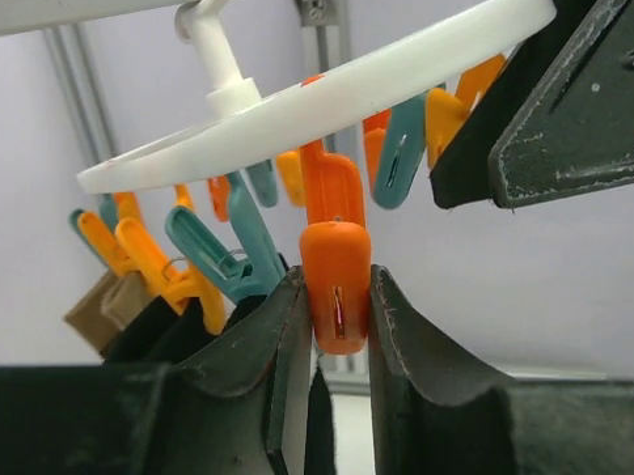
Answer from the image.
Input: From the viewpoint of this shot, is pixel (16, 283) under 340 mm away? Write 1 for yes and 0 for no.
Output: 0
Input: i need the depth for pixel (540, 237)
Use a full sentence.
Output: The camera sees pixel (540, 237) at a depth of 551 mm.
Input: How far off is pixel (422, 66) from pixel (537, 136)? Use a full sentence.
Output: A string stretched from pixel (537, 136) to pixel (422, 66) would measure 28 mm.
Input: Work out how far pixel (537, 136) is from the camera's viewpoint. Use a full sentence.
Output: From the viewpoint of this photo, pixel (537, 136) is 93 mm away.
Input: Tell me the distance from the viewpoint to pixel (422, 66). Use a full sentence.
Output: The depth of pixel (422, 66) is 105 mm.
